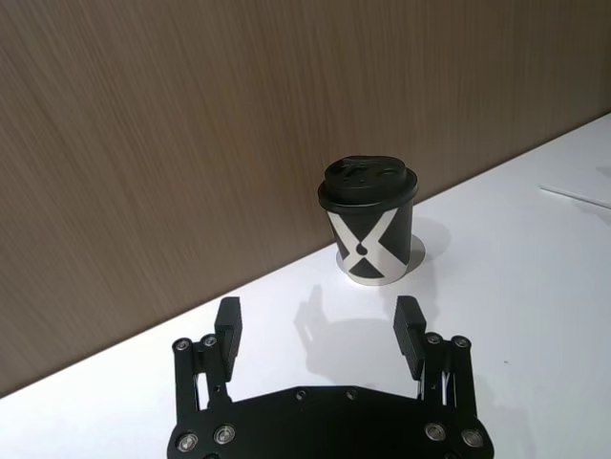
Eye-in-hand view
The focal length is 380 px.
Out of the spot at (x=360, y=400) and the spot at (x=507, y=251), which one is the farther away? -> My answer is the spot at (x=507, y=251).
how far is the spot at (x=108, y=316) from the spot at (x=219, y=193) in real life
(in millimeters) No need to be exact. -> Looks like 157 mm.
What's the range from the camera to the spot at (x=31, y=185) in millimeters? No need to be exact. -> Estimated at 290 mm.
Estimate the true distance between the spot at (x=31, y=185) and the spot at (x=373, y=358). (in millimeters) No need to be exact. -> 297 mm or so.
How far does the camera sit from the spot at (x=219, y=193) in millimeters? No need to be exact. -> About 361 mm from the camera.
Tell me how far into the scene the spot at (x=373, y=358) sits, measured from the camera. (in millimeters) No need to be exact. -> 289 mm or so.
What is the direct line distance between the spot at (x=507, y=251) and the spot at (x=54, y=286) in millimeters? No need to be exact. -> Looks like 417 mm.
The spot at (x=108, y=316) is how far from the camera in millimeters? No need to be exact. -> Roughly 356 mm.
